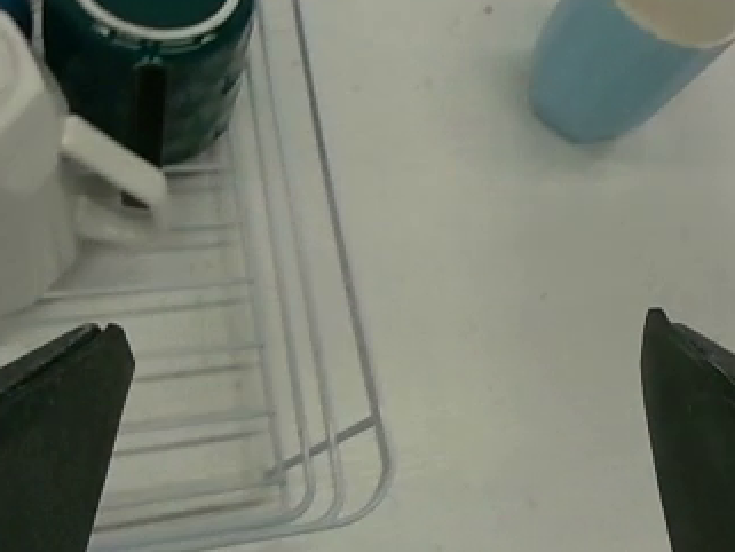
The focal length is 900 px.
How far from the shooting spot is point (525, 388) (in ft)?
1.425

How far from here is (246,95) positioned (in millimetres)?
461

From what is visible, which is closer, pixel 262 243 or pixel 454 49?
pixel 262 243

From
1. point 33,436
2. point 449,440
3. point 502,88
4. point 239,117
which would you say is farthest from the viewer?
point 502,88

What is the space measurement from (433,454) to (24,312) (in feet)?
0.626

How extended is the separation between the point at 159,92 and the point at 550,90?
222 mm

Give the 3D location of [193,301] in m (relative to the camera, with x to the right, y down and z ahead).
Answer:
(-0.079, 0.011, 0.414)

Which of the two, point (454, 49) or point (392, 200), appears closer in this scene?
point (392, 200)

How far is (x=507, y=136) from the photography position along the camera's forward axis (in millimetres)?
489

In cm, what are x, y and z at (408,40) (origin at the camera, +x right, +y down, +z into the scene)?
(2.4, -13.4, 50.0)

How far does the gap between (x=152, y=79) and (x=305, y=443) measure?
16.8cm

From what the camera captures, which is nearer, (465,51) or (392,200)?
(392,200)

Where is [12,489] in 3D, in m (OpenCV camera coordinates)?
(-0.044, 0.026, 0.114)

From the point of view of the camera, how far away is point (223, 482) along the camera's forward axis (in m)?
0.387

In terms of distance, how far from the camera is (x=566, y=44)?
1.449ft

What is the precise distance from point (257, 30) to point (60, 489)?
38.7cm

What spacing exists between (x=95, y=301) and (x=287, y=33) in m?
0.180

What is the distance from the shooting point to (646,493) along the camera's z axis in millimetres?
427

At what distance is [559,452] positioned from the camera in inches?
16.75

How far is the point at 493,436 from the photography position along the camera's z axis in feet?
1.381

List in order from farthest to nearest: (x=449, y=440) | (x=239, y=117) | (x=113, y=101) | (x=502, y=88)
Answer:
1. (x=502, y=88)
2. (x=239, y=117)
3. (x=449, y=440)
4. (x=113, y=101)

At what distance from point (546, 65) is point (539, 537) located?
0.239 m

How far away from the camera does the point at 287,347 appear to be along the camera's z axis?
0.413m
